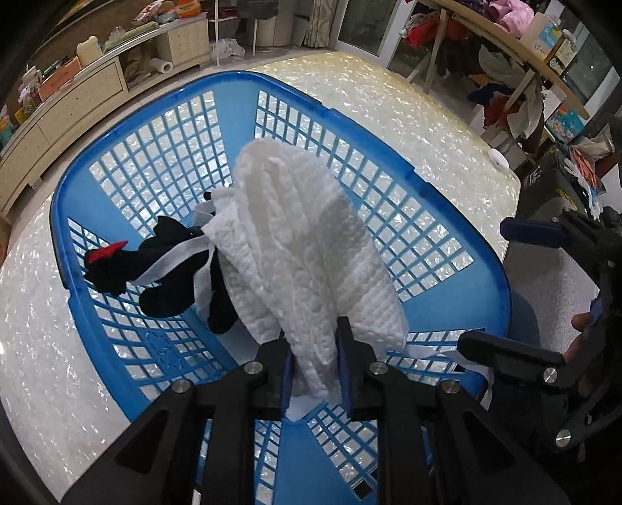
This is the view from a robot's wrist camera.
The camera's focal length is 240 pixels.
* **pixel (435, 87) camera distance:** 58.1 inches
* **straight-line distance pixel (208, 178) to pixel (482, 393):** 10.7 inches
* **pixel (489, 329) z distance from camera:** 4.0 inches
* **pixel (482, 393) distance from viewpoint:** 3.1 inches
